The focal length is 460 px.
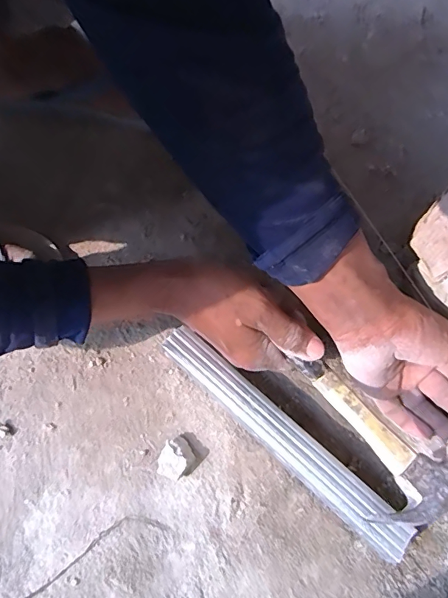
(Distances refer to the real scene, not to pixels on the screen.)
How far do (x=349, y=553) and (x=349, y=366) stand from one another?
0.16 metres

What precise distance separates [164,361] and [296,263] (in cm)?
18.7

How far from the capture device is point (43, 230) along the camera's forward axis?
0.48 meters

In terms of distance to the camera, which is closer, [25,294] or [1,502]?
[25,294]

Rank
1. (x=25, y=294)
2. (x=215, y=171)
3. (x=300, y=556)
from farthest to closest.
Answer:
(x=300, y=556) → (x=25, y=294) → (x=215, y=171)

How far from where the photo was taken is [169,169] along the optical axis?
0.52 m

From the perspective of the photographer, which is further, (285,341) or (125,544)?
(125,544)

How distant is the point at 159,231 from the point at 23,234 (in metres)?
0.14

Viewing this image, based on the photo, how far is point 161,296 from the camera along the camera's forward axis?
351mm

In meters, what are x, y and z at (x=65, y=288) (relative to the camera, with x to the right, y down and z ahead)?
(-0.119, -0.008, 0.344)

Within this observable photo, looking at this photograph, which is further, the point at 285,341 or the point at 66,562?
the point at 66,562

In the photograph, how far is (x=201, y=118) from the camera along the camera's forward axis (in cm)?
27.3

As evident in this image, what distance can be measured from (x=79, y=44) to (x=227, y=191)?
30.8cm

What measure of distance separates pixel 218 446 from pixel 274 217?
22.4 cm

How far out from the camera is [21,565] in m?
0.39

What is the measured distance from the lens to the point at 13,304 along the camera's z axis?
1.076 ft

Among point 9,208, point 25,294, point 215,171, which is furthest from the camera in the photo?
point 9,208

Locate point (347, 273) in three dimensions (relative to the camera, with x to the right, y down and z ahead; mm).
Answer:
(87, -18, 323)

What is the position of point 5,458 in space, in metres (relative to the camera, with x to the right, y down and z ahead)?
(-0.196, 0.142, 0.412)

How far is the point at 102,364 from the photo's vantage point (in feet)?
1.45

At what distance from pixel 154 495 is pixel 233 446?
3.18 inches

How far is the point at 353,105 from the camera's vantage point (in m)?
0.52

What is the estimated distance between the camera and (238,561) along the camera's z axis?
1.257 feet
